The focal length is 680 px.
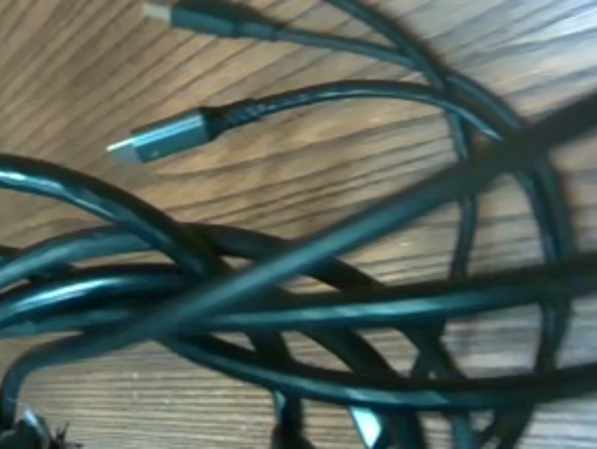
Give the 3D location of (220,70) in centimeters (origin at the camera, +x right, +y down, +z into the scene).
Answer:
(-2.8, -5.4, 23.7)

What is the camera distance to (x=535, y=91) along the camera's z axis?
190 millimetres

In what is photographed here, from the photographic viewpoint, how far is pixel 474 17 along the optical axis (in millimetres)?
193

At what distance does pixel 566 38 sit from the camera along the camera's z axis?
0.602 feet

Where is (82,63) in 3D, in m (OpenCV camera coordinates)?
(-0.089, -0.067, 0.270)

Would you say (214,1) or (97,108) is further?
(97,108)

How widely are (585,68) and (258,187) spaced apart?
0.350 ft

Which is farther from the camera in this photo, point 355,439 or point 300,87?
point 355,439

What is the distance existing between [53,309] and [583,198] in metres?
0.147

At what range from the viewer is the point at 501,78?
7.61 inches

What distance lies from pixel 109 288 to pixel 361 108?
0.137 meters

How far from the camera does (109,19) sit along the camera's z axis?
0.840 feet

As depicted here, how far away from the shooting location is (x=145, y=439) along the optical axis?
315 mm

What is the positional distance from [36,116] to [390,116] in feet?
0.550

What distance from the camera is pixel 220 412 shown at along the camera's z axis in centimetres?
28.4

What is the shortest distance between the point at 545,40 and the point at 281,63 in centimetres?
7.8

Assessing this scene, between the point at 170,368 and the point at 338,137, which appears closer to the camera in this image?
the point at 338,137

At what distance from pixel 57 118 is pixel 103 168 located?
3.4 cm

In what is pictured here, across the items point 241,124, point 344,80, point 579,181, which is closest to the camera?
point 579,181

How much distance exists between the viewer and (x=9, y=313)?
0.097 meters

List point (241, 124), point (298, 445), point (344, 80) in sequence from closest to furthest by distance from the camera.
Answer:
1. point (298, 445)
2. point (344, 80)
3. point (241, 124)

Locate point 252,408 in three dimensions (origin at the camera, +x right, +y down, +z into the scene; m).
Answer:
(-0.019, 0.073, 0.274)

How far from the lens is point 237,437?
28.3 centimetres
